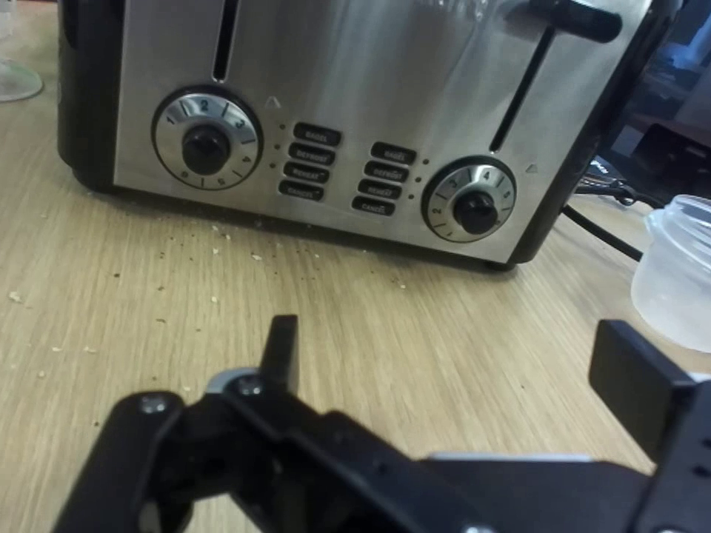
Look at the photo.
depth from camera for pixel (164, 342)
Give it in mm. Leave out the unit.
217

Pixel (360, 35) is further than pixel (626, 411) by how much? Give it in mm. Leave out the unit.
97

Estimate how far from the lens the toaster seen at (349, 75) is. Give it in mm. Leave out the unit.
250

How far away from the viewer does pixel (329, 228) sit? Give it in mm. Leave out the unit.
327

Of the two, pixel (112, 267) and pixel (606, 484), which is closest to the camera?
pixel (606, 484)

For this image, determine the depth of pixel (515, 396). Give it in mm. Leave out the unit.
256

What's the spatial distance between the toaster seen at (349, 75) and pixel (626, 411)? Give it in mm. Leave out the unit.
181

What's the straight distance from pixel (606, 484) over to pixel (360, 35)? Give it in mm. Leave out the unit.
208

